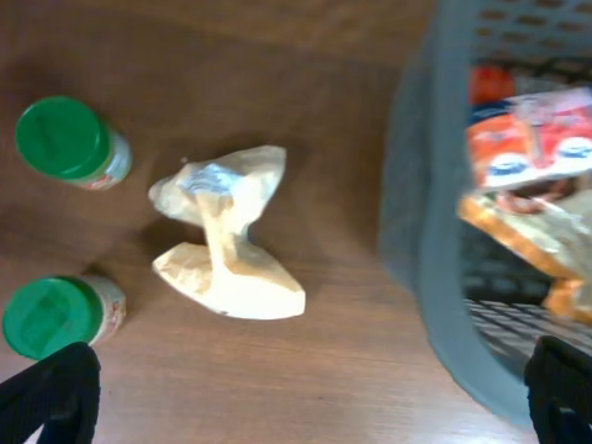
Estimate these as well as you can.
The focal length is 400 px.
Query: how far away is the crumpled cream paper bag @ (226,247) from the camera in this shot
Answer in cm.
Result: Approximately 36.5 centimeters.
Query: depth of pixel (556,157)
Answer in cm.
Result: It's 30.6 centimeters away.
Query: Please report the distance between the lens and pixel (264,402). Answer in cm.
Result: About 41.8 centimeters.
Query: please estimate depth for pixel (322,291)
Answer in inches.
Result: Estimated at 17.0 inches.
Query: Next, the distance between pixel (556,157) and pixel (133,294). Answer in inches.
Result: Around 16.3 inches.
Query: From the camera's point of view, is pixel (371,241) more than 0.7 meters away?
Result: no
